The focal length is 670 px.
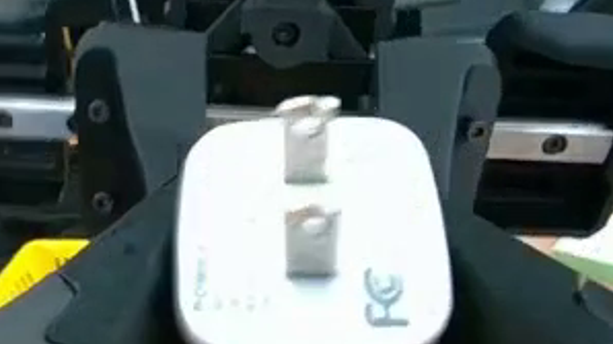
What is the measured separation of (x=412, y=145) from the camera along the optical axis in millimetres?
94

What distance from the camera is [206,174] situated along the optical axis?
0.089 m

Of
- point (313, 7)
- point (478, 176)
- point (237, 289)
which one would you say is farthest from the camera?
point (313, 7)

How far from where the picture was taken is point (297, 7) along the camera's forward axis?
0.559 ft

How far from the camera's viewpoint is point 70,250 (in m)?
0.444

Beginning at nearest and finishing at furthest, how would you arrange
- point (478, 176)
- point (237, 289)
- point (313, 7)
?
1. point (237, 289)
2. point (478, 176)
3. point (313, 7)

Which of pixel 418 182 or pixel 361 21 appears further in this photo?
pixel 361 21

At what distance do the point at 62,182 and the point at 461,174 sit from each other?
108 mm

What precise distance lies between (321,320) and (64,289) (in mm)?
29

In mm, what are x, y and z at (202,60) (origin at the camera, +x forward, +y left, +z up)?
(147, 24, 25)

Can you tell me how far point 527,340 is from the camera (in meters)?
0.074

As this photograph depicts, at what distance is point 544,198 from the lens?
0.628ft

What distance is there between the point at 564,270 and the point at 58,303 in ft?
0.185

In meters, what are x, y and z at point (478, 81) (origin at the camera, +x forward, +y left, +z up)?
(0.154, -0.038, 0.021)

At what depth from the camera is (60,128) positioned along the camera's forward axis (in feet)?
0.550

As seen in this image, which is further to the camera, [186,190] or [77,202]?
[77,202]

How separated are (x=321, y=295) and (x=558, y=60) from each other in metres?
0.116

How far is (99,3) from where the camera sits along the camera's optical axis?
2.901ft

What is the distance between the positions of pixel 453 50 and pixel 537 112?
0.117ft

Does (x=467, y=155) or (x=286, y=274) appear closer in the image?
(x=286, y=274)

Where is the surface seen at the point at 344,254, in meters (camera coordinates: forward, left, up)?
(0.084, -0.004, -0.010)

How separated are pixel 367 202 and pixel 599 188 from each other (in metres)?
0.125

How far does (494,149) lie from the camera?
0.177 m
